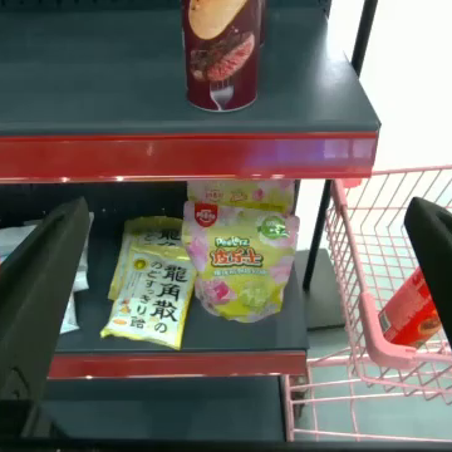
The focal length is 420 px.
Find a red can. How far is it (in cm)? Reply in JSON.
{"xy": [221, 23], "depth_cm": 31.1}
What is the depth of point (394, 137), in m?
1.99
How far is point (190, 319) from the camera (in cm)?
70.3
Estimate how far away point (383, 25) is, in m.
2.74
